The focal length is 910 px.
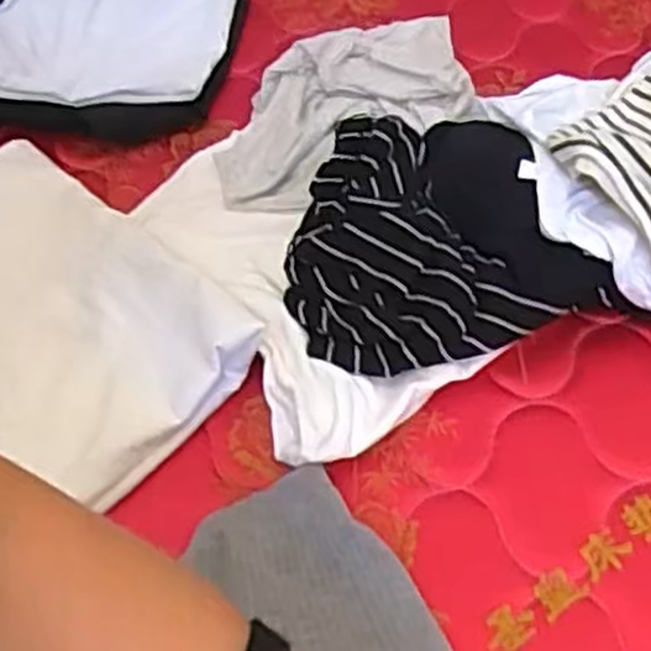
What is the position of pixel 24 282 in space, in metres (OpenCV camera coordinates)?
(-0.224, -0.035, 0.712)

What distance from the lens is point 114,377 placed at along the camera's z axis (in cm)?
66.5

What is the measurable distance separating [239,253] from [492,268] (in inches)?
8.01

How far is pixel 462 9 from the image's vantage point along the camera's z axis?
2.959 ft

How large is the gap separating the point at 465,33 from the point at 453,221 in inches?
12.66

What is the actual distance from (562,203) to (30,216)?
420mm

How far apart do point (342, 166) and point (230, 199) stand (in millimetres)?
103

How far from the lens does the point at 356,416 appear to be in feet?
2.002

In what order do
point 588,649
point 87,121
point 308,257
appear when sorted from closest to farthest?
1. point 588,649
2. point 308,257
3. point 87,121

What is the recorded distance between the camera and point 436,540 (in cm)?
58.2

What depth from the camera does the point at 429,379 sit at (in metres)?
0.625

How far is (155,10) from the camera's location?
91.9 cm

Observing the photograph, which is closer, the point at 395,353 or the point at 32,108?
the point at 395,353

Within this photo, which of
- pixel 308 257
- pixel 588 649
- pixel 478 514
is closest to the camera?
pixel 588 649

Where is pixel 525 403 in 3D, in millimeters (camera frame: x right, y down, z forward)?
(138, 52, 630)

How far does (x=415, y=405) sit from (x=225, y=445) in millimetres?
130

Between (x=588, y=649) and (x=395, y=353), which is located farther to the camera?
(x=395, y=353)

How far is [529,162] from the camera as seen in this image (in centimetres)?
64.6

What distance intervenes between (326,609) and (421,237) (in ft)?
0.820

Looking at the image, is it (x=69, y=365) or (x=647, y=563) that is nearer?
(x=647, y=563)

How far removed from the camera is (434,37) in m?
0.768

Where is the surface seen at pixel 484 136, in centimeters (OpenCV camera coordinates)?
(12.6, -15.0, 70.3)

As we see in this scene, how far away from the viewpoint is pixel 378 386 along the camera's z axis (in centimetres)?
62.5
